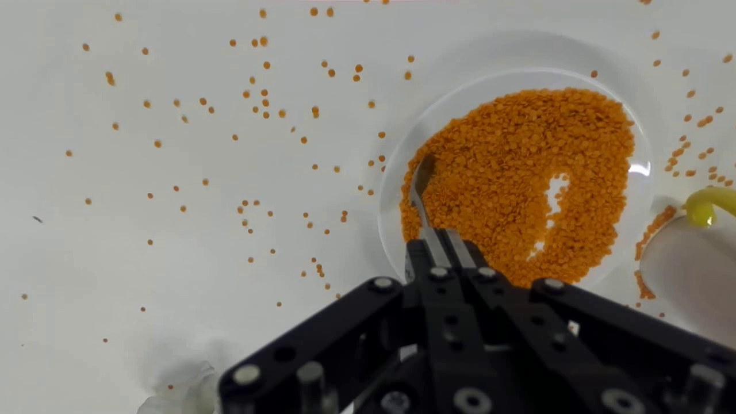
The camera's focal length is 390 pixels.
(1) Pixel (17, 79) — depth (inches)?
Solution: Estimated at 10.3 in.
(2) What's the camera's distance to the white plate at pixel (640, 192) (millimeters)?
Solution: 270 mm.
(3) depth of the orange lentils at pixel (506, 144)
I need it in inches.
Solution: It's about 10.4 in away.
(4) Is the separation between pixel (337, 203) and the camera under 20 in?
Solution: Yep.
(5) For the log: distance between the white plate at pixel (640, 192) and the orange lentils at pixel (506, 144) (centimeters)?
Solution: Approximately 10.0 cm.
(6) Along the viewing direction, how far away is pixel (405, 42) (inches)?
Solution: It's 9.8 in away.
